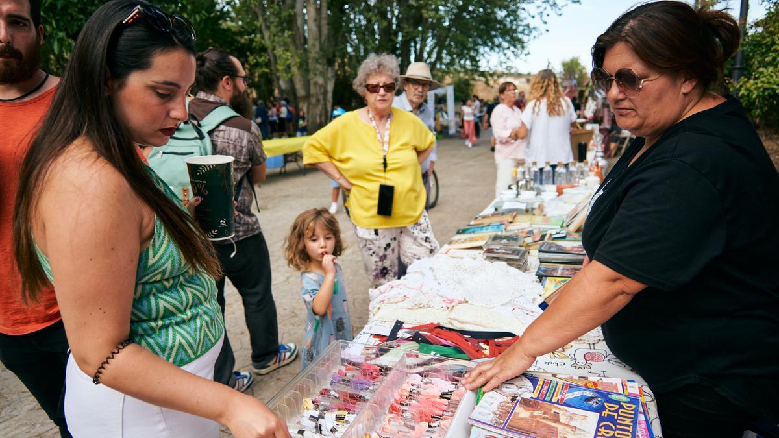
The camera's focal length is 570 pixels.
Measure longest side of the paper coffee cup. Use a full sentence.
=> The real-world length of the paper coffee cup comes to approximately 0.172 m.
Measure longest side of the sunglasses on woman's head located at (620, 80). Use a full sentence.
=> The real-world length of the sunglasses on woman's head located at (620, 80) comes to approximately 0.119 m.
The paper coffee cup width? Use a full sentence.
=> The true width of the paper coffee cup is 0.085 m.
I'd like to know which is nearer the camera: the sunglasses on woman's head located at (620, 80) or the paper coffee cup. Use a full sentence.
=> Between the paper coffee cup and the sunglasses on woman's head located at (620, 80), the nearer to the camera turns out to be the sunglasses on woman's head.
